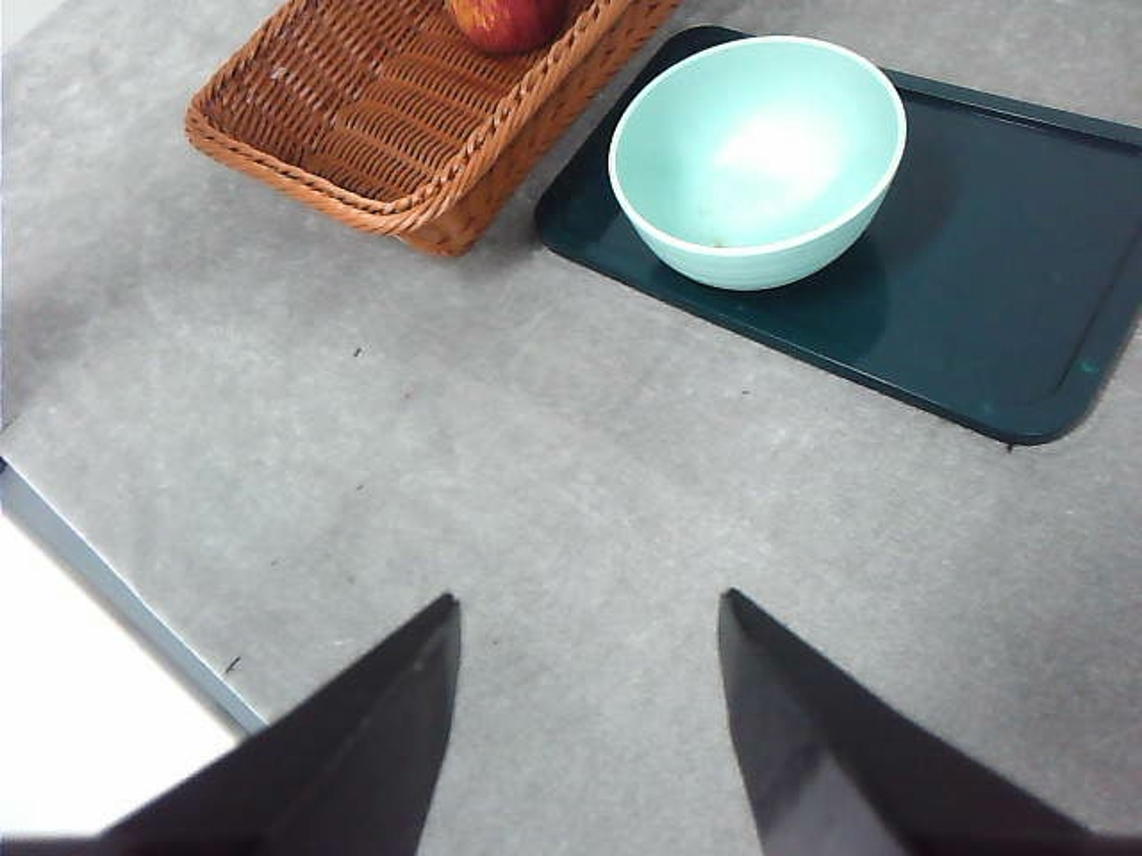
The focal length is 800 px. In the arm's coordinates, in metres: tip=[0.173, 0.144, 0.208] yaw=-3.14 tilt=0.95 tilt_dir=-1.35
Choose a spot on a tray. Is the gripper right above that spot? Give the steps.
Tray: at (1001, 286)
Going straight down, the gripper lands at: (741, 787)
Gap right in the picture ~ 0.126 m
Gap up in the picture ~ 0.188 m
Picture right, in the arm's axes = (cos(yaw), sin(yaw)) = (cos(-3.14), sin(-3.14)) = (-1.000, -0.002)
Picture up, in the arm's axes = (-sin(yaw), cos(yaw)) = (0.002, -1.000)
Move = gap right * picture right + gap up * picture up = 0.126 * (-1.000, -0.002) + 0.188 * (0.002, -1.000) = (-0.126, -0.188) m
Target = tip + move = (0.173, 0.144) + (-0.126, -0.188) = (0.047, -0.044) m
Length of the move = sqrt((-0.126)**2 + (-0.188)**2) = 0.226 m
Lined up (within 0.02 m)? 0.226 >= 0.02, so no
